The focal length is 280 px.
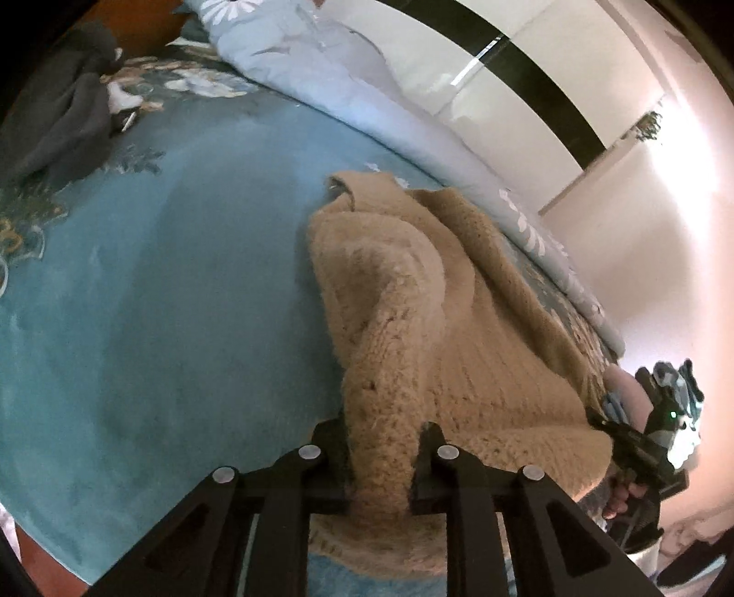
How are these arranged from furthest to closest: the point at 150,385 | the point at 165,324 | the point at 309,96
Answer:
the point at 309,96
the point at 165,324
the point at 150,385

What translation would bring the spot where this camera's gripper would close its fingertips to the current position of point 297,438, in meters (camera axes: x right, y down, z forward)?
(-0.039, 0.027, 0.008)

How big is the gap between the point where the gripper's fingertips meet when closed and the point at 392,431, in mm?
44

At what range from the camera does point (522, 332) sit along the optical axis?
0.305m

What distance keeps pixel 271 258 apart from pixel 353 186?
0.129m

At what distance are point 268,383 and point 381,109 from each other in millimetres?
637

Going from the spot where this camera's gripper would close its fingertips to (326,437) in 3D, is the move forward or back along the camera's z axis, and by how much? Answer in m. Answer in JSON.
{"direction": "back", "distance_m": 0.039}

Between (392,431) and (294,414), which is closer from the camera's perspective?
(392,431)

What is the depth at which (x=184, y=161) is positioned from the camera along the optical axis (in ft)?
0.626

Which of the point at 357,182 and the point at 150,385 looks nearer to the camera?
the point at 150,385

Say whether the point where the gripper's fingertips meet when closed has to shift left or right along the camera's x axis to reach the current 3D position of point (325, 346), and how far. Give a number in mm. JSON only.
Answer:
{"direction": "left", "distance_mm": 29}

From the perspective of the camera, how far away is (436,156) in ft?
1.756

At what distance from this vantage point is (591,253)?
7.363 feet

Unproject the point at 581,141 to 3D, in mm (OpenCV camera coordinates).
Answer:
(1813, -1557, 1536)

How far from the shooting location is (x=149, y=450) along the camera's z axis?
3.48 inches

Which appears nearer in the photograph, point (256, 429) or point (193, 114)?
point (256, 429)

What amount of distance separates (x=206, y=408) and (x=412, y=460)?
0.335 ft

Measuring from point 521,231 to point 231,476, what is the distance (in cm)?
73.2

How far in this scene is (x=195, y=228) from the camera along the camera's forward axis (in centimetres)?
16.7

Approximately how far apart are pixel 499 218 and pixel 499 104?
4.582 feet

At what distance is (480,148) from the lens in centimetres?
150.1

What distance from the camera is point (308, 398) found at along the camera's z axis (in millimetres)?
155

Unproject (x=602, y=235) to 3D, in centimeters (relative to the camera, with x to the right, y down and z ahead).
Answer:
(244.8, -91.8, 214.2)

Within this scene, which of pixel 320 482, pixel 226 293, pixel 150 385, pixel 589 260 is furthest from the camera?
pixel 589 260

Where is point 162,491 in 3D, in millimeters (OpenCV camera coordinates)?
(-93, 75, 83)

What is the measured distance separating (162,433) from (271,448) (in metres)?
0.057

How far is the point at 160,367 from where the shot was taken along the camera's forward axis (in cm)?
11.3
